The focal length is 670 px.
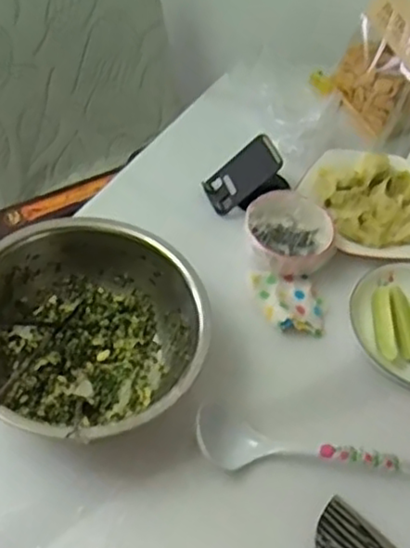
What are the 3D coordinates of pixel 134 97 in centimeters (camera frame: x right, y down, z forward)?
(-14.5, -36.2, 136.7)

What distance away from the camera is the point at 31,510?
27.24 inches

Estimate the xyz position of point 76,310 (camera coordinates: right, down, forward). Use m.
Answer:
(-0.156, 0.044, 0.809)

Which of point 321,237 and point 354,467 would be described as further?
point 321,237

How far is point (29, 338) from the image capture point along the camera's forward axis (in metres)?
0.795

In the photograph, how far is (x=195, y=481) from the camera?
2.356 feet

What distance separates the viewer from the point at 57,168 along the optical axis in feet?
4.409

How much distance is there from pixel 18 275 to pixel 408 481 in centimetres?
50.4

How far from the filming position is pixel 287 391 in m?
0.793

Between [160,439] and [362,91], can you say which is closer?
[160,439]

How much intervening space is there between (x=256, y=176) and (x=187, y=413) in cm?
36.5

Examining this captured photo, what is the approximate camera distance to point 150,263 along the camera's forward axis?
0.803 m

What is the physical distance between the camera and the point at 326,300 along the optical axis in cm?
89.1

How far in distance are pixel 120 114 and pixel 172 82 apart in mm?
129

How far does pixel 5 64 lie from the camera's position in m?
1.176

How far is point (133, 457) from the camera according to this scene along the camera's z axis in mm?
724

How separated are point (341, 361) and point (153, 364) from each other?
0.234m

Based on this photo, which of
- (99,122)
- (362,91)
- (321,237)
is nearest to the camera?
(321,237)

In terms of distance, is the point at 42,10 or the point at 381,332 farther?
the point at 42,10

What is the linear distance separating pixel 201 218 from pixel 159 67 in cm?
53.8

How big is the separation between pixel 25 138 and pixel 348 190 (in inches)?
25.23

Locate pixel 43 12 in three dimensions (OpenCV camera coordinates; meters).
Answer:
(-0.291, -0.469, 1.194)

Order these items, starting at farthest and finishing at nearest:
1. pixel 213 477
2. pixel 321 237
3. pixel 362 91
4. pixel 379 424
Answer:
pixel 362 91
pixel 321 237
pixel 379 424
pixel 213 477
